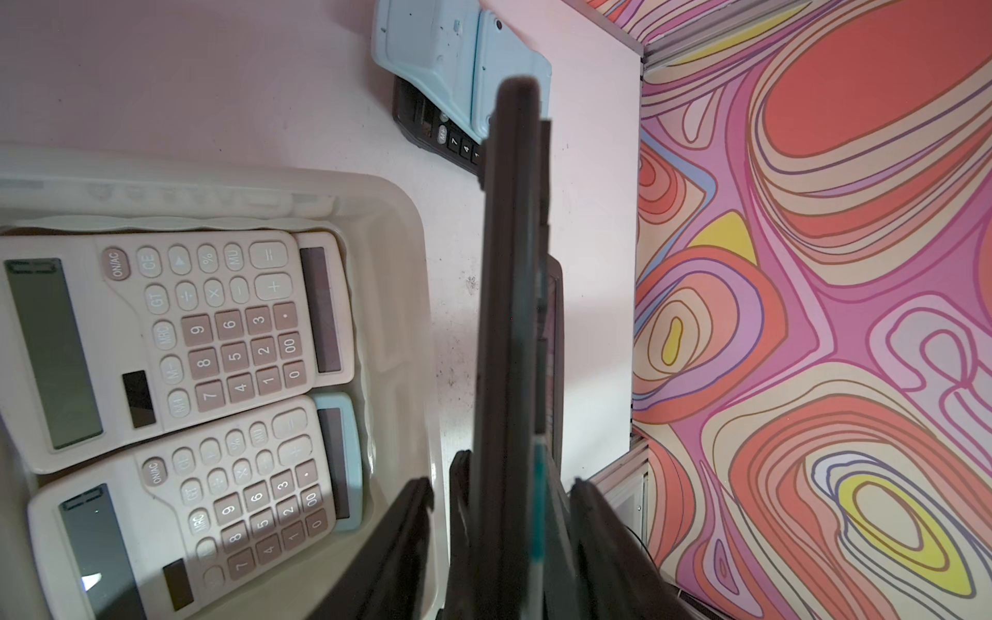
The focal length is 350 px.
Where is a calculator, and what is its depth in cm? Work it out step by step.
Position in the image: (160, 332)
Opposite edges: (173, 232), (178, 429)
Size in the image = sqrt((178 - 173)**2 + (429 - 232)**2) = 197 px
True size ~ 11.9 cm
Depth = focal length * true size / size in the image = 350 * 11.9 / 197 = 21.1 cm
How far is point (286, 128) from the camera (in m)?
0.288
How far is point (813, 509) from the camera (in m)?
0.545
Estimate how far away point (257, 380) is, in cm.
25.1
